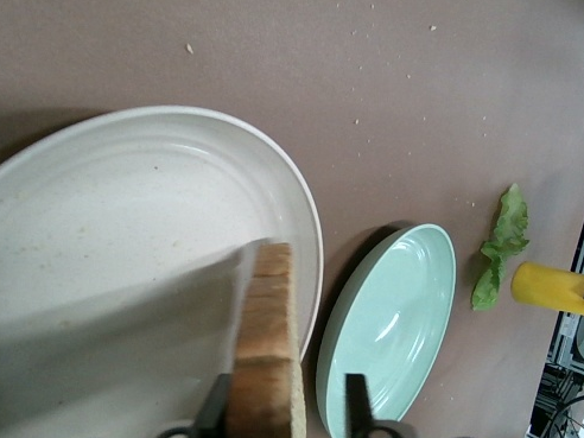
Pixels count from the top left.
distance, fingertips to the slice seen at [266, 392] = 32 mm
